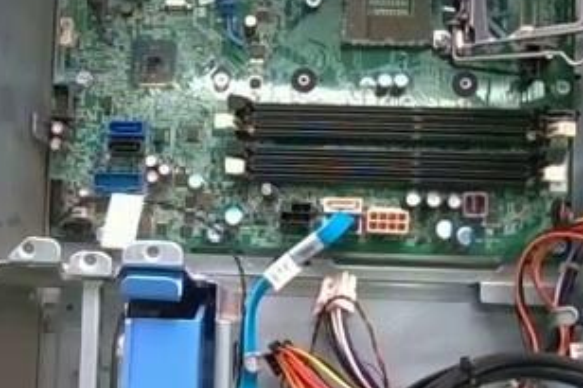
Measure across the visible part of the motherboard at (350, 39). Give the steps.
Actual size ≈ 23.0 cm
Edges: (57, 39), (549, 39)
Apparent size = 549 − 57 = 492 px
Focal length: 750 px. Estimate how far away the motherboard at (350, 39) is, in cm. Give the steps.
Distance from the camera = focal length × actual size ÷ apparent size = 750 × 23.0 ÷ 492 = 35.1 cm
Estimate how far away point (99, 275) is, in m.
0.21
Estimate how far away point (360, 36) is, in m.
0.35
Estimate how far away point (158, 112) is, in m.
0.36
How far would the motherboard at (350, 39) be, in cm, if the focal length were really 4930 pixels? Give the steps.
Distance from the camera = focal length × actual size ÷ apparent size = 4930 × 23.0 ÷ 492 = 230.5 cm
